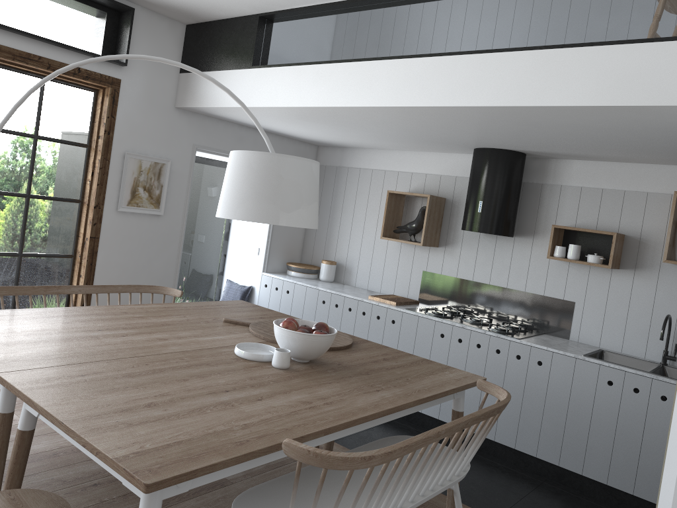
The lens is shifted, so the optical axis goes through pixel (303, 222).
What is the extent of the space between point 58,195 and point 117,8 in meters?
1.49

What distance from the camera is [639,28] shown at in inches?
107

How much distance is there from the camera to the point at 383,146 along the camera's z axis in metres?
5.56

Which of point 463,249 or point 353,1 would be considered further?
point 463,249

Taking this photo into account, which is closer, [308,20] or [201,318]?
[201,318]

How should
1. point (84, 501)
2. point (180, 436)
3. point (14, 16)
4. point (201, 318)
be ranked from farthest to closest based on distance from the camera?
point (14, 16)
point (201, 318)
point (84, 501)
point (180, 436)

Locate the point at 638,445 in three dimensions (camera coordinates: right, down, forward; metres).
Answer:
(2.11, 1.41, 3.69)

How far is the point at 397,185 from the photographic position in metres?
5.66

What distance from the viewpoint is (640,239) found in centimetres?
427

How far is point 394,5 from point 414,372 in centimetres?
222

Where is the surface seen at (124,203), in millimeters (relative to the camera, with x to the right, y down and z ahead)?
(-1438, -154, 4660)

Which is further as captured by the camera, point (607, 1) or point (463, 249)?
point (463, 249)

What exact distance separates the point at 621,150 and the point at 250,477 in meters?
3.11

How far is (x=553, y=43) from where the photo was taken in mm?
2980

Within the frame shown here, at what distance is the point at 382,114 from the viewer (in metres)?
3.80

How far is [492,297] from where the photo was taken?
496 centimetres

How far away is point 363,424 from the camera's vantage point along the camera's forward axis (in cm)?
230

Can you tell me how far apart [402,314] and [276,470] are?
1965mm

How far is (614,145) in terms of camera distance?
372 centimetres

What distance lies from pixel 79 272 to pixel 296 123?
2.09m

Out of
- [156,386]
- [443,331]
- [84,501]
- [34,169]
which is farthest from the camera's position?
[443,331]

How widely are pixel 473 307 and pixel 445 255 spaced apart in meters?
0.52

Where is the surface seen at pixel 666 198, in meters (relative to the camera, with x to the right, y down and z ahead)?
(2.59, -0.18, 4.18)
